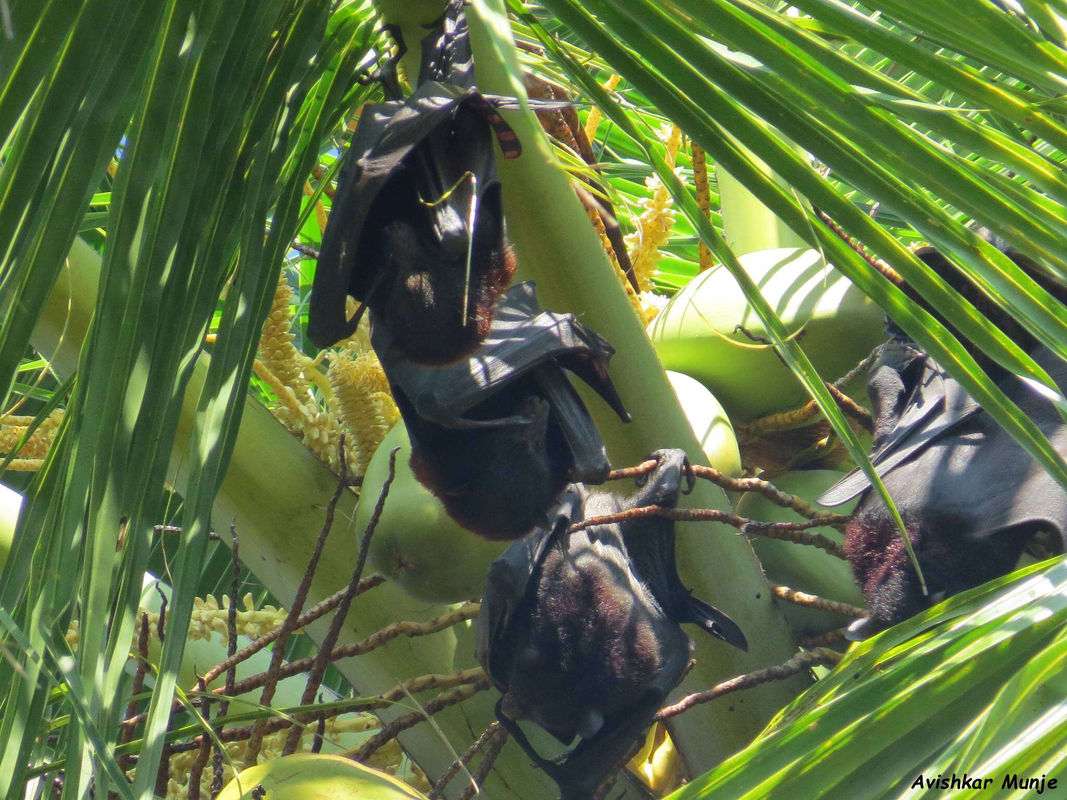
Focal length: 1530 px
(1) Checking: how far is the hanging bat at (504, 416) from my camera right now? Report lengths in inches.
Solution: Looks like 47.7 in.
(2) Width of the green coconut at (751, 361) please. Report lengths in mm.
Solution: 171 mm
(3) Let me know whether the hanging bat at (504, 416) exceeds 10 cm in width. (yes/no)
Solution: Yes.
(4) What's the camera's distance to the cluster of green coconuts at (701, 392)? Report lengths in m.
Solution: About 1.617 m from the camera.
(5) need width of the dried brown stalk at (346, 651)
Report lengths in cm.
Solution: Roughly 1.3 cm.
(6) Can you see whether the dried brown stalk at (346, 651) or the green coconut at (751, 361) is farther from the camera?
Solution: It would be the green coconut.
